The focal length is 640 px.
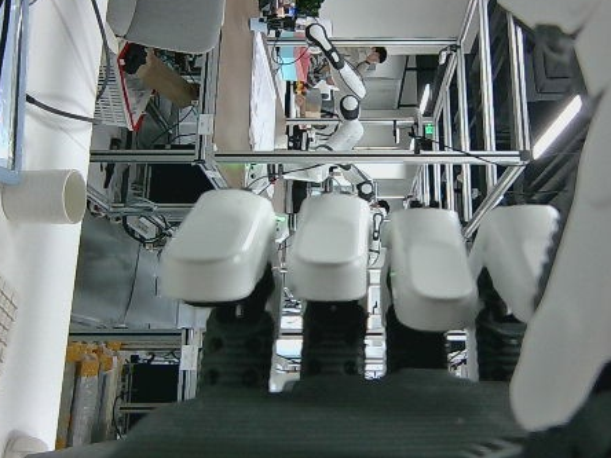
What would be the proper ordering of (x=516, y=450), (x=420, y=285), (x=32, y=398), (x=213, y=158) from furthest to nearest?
(x=213, y=158), (x=32, y=398), (x=420, y=285), (x=516, y=450)

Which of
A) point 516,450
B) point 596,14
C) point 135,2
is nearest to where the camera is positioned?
point 516,450

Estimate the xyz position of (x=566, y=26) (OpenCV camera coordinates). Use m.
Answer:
(0.065, -0.051, 0.155)

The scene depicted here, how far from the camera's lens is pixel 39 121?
3.498 ft

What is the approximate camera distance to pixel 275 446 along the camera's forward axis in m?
0.109

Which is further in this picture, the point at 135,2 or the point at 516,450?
the point at 135,2

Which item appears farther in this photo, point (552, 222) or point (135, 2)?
point (135, 2)

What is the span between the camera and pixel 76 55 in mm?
1213

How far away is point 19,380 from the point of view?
3.395ft

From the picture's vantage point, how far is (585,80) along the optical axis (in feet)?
0.472

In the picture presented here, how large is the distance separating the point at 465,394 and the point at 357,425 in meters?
0.025

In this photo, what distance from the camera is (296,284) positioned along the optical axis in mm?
166

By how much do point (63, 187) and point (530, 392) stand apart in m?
0.952

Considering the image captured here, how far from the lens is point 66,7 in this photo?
115.7cm

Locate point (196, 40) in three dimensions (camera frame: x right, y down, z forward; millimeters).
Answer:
(-307, -531, 1796)

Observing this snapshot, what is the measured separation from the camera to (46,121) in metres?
1.089

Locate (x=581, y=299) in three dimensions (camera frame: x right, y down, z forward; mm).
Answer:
(44, 11, 100)

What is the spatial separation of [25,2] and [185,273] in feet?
3.199

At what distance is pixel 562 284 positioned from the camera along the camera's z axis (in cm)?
10.5

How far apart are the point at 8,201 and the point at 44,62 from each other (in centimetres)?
26.5

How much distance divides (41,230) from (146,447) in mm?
1070

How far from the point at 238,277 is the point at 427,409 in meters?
0.052

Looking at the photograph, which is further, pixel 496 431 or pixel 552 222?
pixel 552 222
